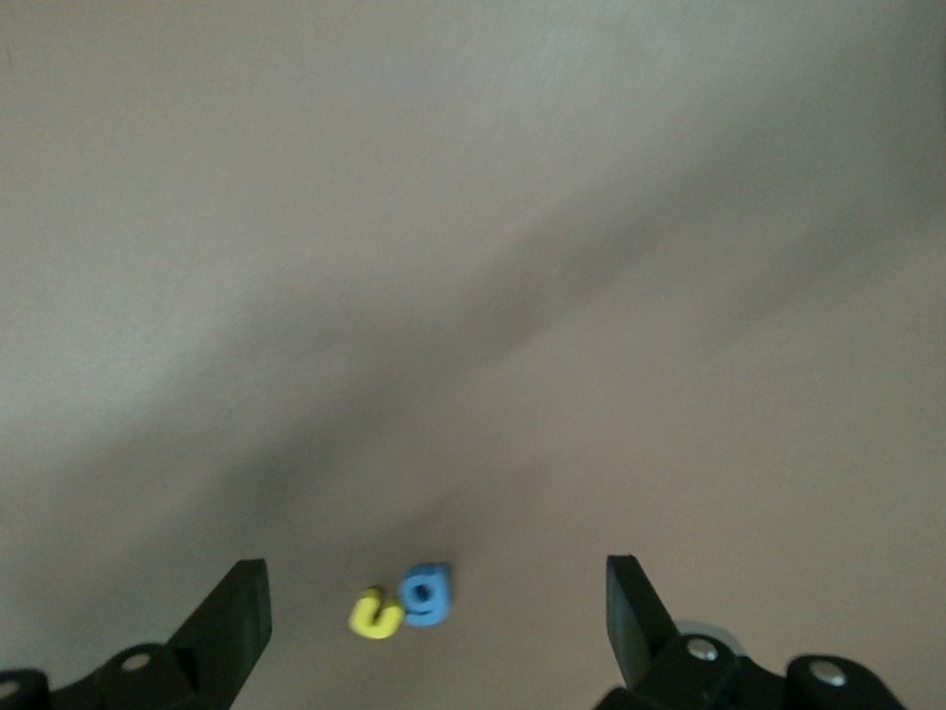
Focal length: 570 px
Identify the one closer to the camera: the blue letter at 426,593 or the worktop at 473,222. Tell me briefly. The worktop is nearer the lens.
What's the actual width across the yellow letter at 376,613? Tell me briefly. That'd be about 2.8 centimetres.
How far from the yellow letter at 376,613 is the worktop at 473,222? Tell me briefly. Approximately 21.4 centimetres.
